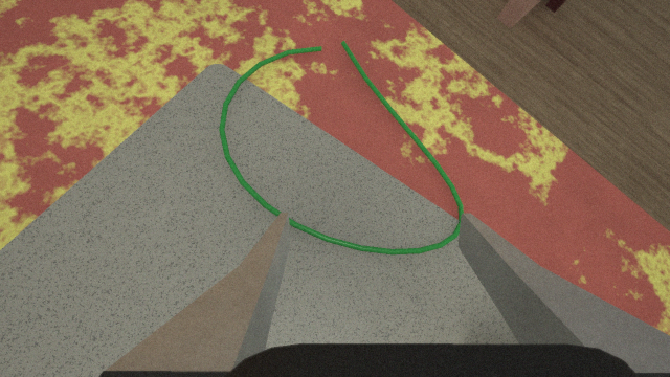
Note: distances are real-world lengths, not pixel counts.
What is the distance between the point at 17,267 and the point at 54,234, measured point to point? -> 2.5 centimeters.
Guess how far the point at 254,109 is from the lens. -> 29.7 centimeters.
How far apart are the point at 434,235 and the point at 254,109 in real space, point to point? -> 16.4 centimeters.
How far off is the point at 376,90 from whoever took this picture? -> 32.2 centimeters.
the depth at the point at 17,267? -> 22.4 centimeters.
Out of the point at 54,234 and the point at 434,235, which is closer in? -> The point at 54,234.
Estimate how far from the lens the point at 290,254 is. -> 25.8 centimeters.
